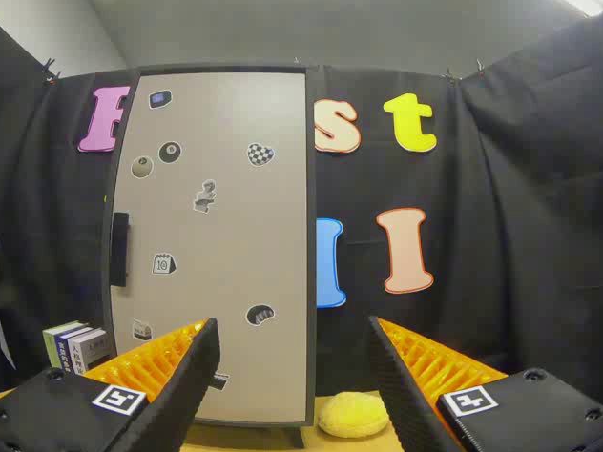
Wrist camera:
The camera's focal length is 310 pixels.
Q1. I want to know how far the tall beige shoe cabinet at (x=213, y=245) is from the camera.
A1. 20 in

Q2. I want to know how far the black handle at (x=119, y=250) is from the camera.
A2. 19 in

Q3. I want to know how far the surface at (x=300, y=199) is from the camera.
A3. 21 in

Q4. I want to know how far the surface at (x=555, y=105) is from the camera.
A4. 24 in

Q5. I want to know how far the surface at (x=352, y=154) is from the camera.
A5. 42 in

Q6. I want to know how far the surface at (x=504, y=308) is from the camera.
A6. 31 in

